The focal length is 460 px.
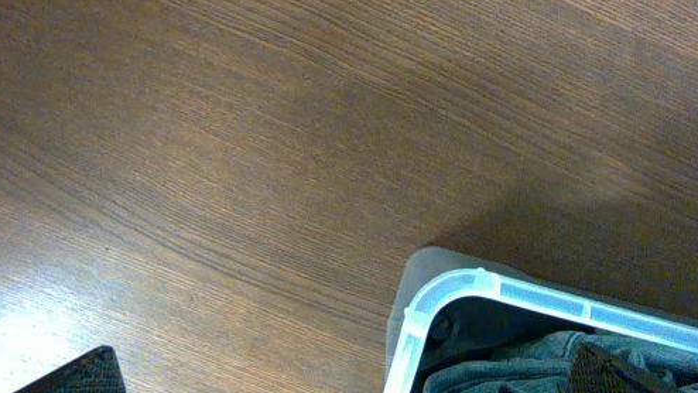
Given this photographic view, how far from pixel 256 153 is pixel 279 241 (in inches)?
2.56

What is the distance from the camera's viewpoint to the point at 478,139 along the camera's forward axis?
0.325m

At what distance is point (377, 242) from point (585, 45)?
0.198 m

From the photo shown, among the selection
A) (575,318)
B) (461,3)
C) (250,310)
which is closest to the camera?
(575,318)

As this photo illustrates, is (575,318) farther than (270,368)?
No

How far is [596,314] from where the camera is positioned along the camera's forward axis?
0.199 m

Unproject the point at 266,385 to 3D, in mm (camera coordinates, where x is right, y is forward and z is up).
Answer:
(-64, 349, -145)

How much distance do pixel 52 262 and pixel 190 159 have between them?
131mm

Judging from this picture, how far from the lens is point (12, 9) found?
316mm

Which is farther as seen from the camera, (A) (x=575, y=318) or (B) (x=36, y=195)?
(B) (x=36, y=195)

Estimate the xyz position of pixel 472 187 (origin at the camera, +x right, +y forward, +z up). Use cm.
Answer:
(8.9, 32.9, 0.7)

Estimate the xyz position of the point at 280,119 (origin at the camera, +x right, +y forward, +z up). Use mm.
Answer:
(-48, 324, 54)

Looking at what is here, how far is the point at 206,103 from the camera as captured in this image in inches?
12.70

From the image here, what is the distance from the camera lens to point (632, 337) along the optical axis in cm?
21.1

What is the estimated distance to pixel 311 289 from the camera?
1.112 feet

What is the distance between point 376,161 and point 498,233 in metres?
0.103

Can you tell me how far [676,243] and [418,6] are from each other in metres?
0.254

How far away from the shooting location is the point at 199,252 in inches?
13.23

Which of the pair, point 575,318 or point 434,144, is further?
point 434,144

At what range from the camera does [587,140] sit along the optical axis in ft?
1.064

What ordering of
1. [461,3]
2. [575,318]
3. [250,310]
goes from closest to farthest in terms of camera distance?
[575,318] → [461,3] → [250,310]

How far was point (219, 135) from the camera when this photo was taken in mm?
325

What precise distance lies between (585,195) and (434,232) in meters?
0.112
